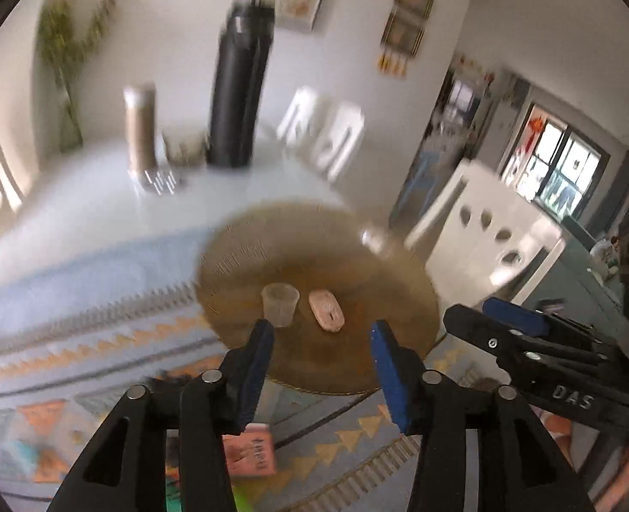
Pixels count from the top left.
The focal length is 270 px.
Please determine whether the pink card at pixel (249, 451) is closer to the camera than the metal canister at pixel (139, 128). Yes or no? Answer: Yes
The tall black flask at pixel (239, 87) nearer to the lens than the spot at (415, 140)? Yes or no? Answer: Yes
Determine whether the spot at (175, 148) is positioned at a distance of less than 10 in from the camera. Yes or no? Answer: No
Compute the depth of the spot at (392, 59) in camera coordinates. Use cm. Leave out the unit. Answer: 98.4
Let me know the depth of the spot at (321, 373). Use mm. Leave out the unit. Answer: 235
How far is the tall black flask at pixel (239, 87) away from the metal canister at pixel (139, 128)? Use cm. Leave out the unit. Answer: 21.5
